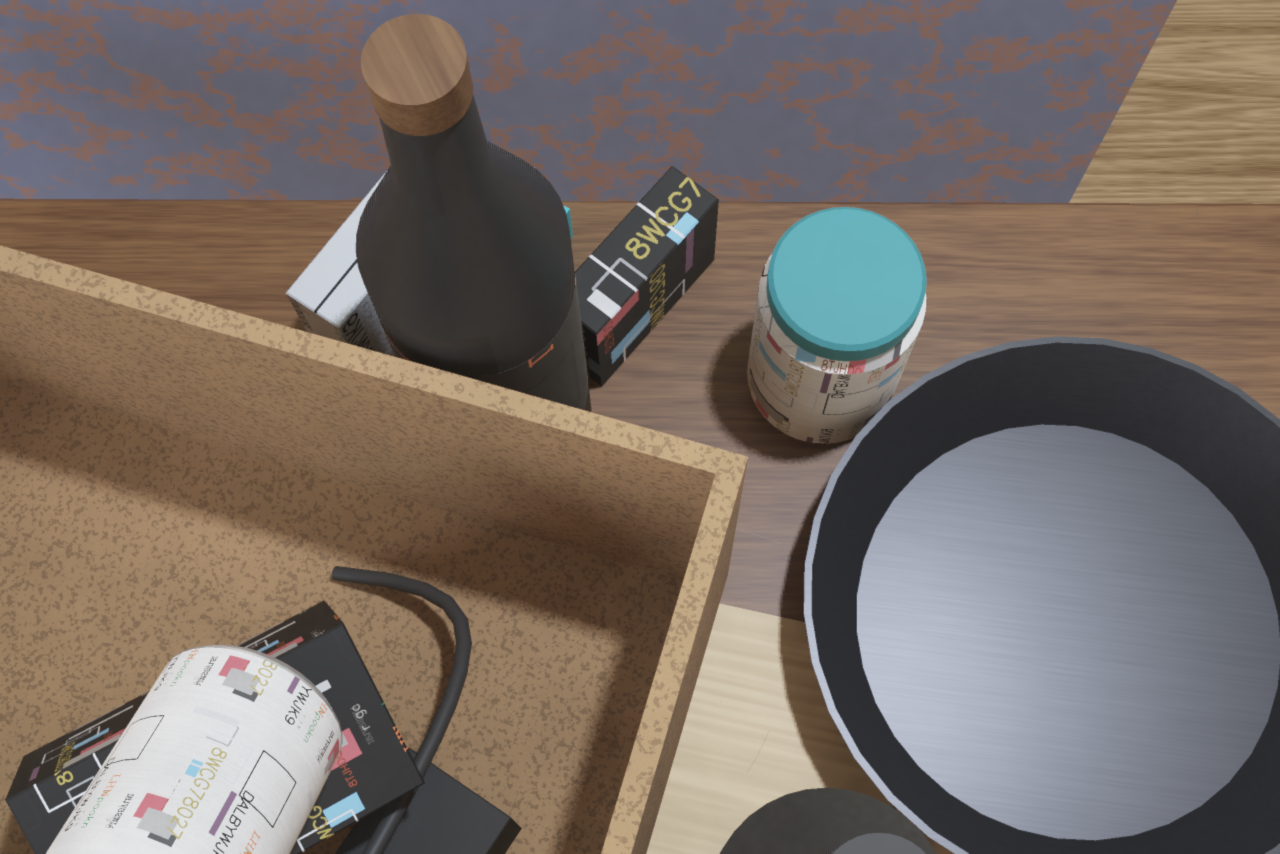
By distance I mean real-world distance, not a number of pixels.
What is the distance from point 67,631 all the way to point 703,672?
0.284 m

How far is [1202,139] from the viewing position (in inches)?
61.59

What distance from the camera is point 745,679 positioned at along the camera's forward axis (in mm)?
679

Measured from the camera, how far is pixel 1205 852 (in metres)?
0.625

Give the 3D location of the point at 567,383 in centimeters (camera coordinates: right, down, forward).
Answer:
(-2.9, -1.8, 62.4)

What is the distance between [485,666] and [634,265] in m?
0.188

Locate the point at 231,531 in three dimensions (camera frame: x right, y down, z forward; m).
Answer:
(-0.186, 0.048, 0.702)

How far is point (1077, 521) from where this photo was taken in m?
0.697

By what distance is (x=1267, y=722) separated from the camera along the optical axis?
0.666 metres

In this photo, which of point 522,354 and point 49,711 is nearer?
point 522,354

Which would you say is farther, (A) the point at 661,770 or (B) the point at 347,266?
(B) the point at 347,266

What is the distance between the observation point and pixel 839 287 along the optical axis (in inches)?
24.30

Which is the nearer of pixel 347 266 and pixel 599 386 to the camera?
pixel 347 266

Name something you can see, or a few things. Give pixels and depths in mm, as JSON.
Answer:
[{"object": "box", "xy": [644, 269], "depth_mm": 676}, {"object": "bottle", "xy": [464, 229], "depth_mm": 499}]

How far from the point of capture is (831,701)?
0.631 metres

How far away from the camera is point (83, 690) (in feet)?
2.226

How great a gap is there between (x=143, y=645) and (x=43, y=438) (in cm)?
11.3

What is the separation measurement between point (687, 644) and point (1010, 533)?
23.8 cm
